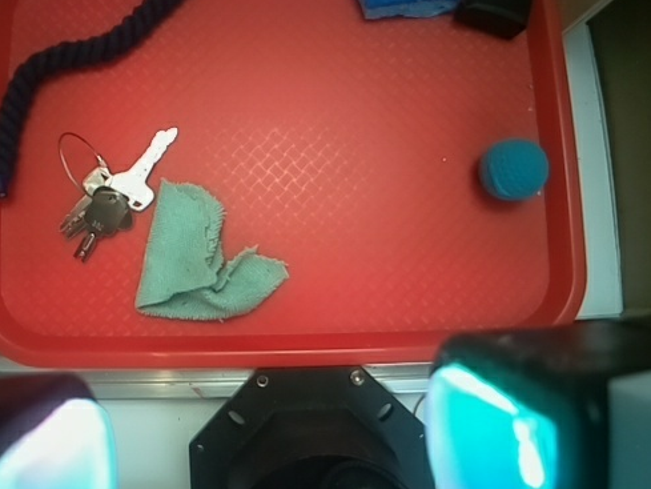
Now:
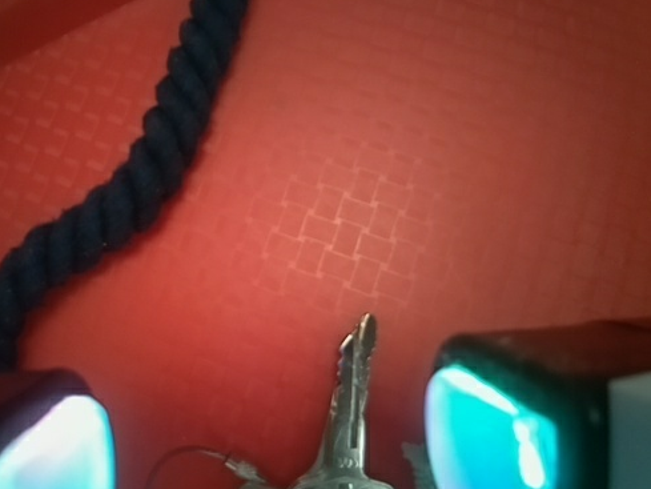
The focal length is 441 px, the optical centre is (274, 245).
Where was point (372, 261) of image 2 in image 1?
[187, 112]
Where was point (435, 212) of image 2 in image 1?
[221, 105]
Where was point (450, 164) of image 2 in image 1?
[237, 90]
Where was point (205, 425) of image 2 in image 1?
[95, 145]
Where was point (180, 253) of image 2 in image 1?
[116, 78]
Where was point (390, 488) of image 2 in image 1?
[151, 193]
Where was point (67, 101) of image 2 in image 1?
out of view
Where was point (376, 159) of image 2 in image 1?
[209, 75]
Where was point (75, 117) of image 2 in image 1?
[99, 5]
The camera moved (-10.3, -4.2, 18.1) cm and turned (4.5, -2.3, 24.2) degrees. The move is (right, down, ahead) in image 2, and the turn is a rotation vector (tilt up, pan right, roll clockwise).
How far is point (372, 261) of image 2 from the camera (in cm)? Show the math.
In image 1: (187, 112)
Lens distortion: small
Without the rotation = (187, 112) rotated by (-4.5, 2.3, -24.2) degrees = (168, 191)
Shift in x = 168 − 372 = -204 px
Pixels from centre = 168 − 274 = -106 px
Depth = (focal length × move right − pixels from centre × move ahead) / shift = (441 × (-10.3) − (-106) × 18.1) / (-204) = (-4542.3 − (-1918.6)) / (-204) = -2623.7 / (-204) = 12.9 cm
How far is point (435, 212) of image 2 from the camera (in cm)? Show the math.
In image 1: (221, 105)
Lens distortion: small
Without the rotation = (221, 105) rotated by (-4.5, 2.3, -24.2) degrees = (195, 171)
Shift in x = 195 − 435 = -240 px
Pixels from centre = 195 − 274 = -79 px
Depth = (focal length × move right − pixels from centre × move ahead) / shift = (441 × (-10.3) − (-79) × 18.1) / (-240) = (-4542.3 − (-1429.9)) / (-240) = -3112.4 / (-240) = 13.0 cm
